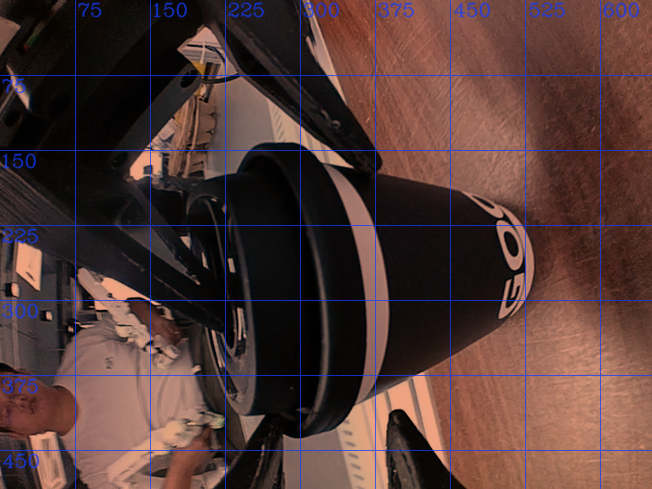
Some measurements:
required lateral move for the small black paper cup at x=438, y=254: right
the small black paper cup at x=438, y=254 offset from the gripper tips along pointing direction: 1.7 cm
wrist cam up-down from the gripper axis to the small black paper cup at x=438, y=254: up by 4.9 cm
